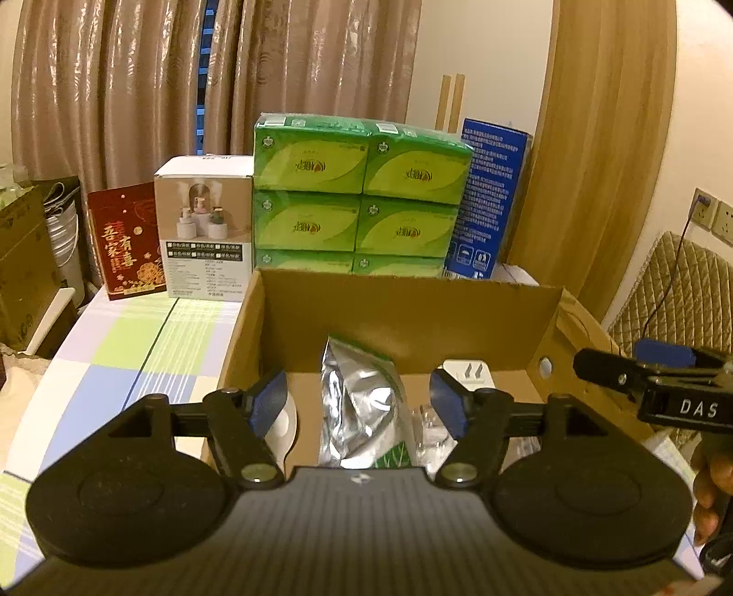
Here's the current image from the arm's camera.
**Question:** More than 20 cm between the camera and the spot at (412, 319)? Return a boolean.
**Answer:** True

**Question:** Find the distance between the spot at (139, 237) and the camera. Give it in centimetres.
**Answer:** 41.0 cm.

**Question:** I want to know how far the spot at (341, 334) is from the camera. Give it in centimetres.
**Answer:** 36.2 cm.

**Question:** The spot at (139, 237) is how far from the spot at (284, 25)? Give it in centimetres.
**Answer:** 112.3 cm.

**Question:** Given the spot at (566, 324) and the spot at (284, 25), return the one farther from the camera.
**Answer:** The spot at (284, 25).

